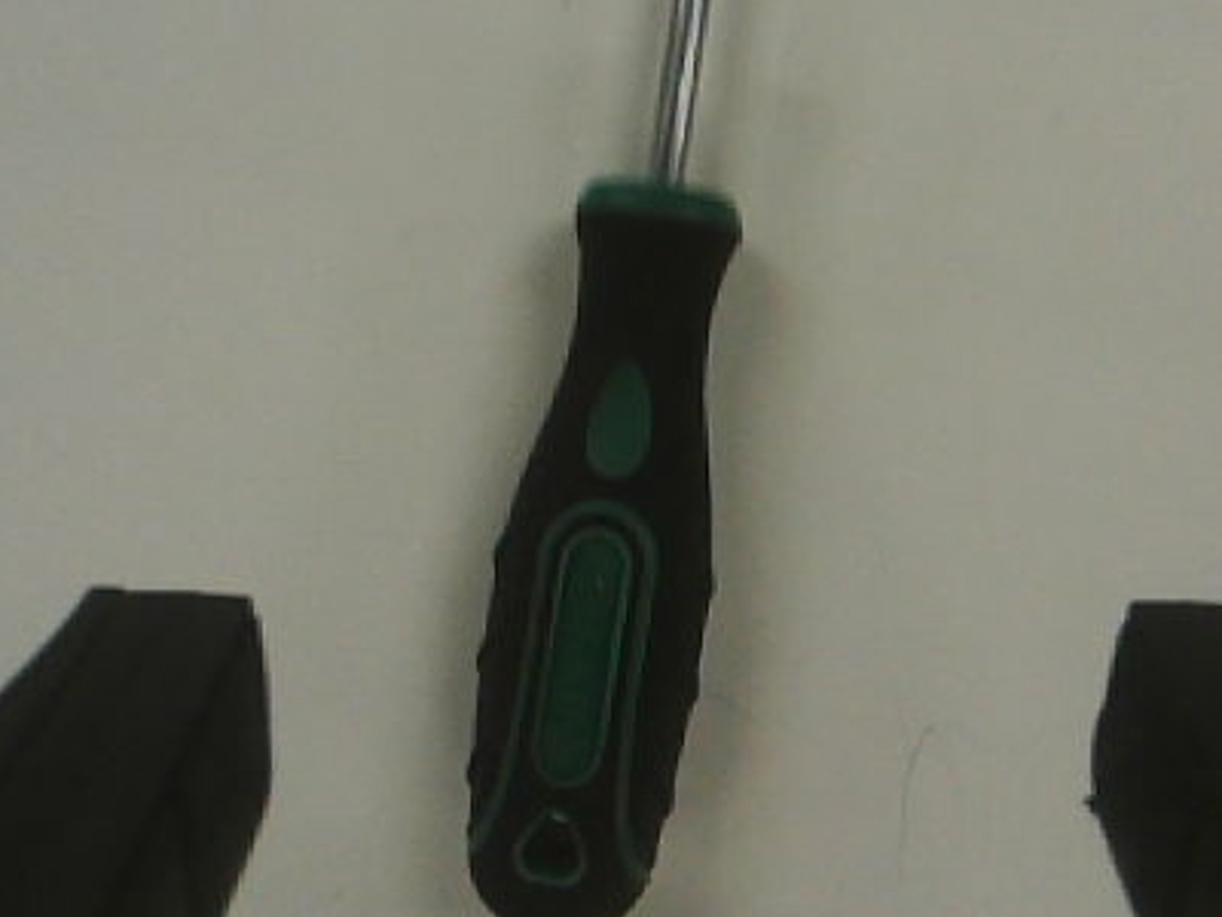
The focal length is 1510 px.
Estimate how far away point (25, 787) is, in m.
0.087
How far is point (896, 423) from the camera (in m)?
0.244
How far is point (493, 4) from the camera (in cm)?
25.1
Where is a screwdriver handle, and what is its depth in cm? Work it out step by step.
Position in the image: (603, 582)
Endpoints: (500, 541), (714, 577)
Size in pixels = sqrt((714 - 500)**2 + (577 - 541)**2) = 217 px
Real size ~ 3.2 cm
Depth = focal length * real size / size in pixels = 1510 * 3.2 / 217 = 22.3 cm
